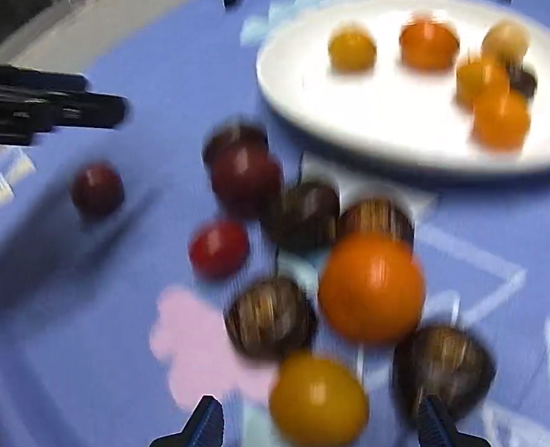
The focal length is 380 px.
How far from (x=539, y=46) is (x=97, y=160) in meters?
0.393

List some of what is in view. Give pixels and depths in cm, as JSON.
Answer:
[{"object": "larger orange tomato", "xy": [372, 287], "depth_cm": 13.1}, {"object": "bright red tomato", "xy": [219, 249], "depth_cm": 18.3}, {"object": "yellow-orange tomato", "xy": [318, 401], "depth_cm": 11.9}]

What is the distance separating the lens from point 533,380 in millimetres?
124

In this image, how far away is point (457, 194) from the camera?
0.194 meters

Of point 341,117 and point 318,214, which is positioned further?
point 341,117

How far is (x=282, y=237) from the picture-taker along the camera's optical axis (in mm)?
178

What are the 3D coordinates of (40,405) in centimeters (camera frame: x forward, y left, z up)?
(17.5, 14.5, -9.7)

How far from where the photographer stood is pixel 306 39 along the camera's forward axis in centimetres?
30.1

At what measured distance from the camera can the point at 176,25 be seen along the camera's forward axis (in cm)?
48.5

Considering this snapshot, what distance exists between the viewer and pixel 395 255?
13.3cm

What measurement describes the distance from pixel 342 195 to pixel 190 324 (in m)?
0.109

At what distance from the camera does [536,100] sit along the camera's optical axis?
0.222 metres

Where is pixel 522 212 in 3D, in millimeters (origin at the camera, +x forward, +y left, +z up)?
(177, -135, 13)

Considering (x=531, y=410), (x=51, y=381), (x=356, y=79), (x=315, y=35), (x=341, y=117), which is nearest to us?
(x=531, y=410)

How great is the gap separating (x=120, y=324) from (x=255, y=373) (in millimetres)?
88

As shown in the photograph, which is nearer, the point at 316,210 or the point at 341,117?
the point at 316,210

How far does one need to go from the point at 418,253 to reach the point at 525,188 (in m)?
0.084

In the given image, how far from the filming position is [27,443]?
6.32 inches
